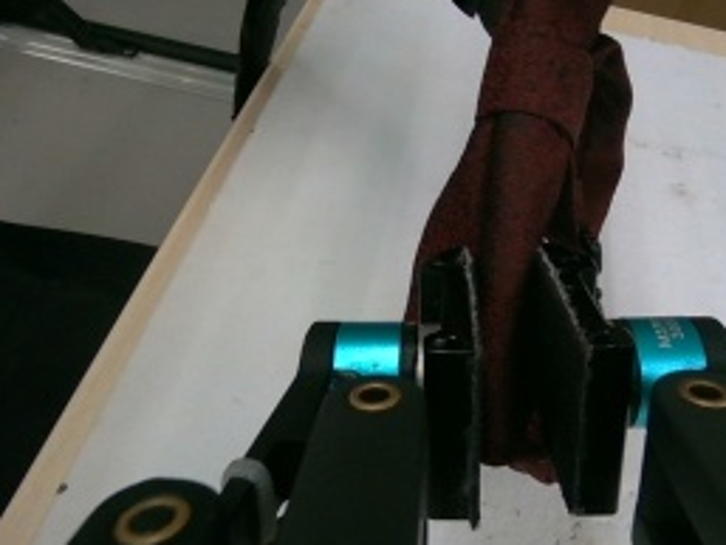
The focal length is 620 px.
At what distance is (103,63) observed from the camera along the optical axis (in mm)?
1584

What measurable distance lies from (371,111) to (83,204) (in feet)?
3.473

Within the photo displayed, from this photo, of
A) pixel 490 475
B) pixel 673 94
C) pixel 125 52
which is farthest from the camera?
pixel 125 52

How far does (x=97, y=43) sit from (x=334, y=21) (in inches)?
55.06

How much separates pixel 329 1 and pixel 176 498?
0.445 meters

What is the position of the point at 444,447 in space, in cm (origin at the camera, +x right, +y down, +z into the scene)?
(1.0, 2.2, 7.7)

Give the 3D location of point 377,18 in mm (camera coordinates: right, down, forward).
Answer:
(11, -180, 436)

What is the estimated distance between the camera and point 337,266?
282 millimetres

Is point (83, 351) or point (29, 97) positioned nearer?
point (83, 351)

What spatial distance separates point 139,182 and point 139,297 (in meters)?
1.130

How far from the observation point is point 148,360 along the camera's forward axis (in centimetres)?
24.6

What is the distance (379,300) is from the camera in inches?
10.67

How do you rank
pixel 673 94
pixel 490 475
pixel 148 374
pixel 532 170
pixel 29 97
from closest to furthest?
pixel 532 170 < pixel 490 475 < pixel 148 374 < pixel 673 94 < pixel 29 97

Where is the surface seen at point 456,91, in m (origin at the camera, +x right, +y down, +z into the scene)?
(0.059, -0.114, 0.383)

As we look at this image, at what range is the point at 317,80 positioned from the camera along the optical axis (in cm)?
37.9

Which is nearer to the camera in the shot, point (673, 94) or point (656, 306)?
point (656, 306)

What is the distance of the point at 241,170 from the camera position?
1.049 feet

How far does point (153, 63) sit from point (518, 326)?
5.549 feet

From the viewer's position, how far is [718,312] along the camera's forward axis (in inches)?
11.01

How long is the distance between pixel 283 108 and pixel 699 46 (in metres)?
0.343

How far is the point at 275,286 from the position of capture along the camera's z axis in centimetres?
27.2

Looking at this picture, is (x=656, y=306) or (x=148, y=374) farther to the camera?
(x=656, y=306)

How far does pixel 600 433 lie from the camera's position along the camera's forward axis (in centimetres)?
7.3
